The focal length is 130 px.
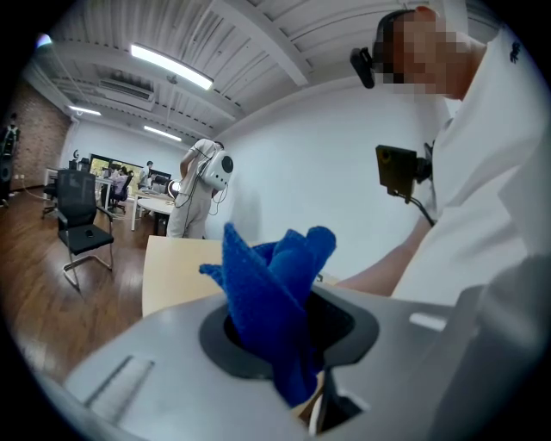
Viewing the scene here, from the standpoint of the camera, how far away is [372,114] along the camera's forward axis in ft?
2.488

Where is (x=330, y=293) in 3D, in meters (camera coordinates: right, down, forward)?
(0.035, 0.050, 0.076)

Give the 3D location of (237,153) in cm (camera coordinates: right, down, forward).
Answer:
(-68.3, -108.5, 199.0)

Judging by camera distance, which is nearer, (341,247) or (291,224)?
(341,247)

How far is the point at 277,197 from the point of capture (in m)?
1.324

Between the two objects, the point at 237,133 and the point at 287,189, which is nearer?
the point at 287,189

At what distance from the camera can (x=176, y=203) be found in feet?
3.766

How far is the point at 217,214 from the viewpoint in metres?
2.168

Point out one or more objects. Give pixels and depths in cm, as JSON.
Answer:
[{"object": "bunched blue cloth", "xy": [274, 297], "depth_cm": 6.4}]

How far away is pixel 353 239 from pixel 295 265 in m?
0.924

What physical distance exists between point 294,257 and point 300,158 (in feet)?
4.217

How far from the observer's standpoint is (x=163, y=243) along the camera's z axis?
0.630m

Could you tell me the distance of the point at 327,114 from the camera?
1031mm

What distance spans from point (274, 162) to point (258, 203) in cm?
51.1

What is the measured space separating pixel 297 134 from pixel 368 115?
0.713 metres

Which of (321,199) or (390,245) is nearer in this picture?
(390,245)

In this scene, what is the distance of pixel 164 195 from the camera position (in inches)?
80.93

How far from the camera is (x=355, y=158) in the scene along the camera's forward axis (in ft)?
2.839
